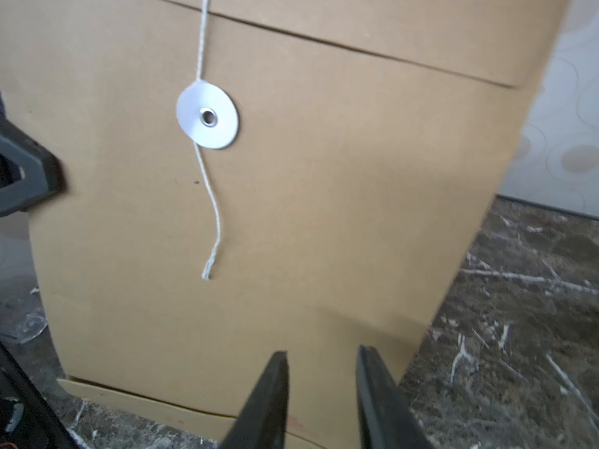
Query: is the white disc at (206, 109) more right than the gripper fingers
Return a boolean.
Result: false
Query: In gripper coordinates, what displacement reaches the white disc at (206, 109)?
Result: 0.049 meters to the left / 0.075 meters up / 0.049 meters forward
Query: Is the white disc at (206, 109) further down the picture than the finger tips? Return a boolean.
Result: false
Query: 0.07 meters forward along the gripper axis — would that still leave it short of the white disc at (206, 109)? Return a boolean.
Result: false
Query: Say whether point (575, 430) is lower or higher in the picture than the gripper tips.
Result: lower
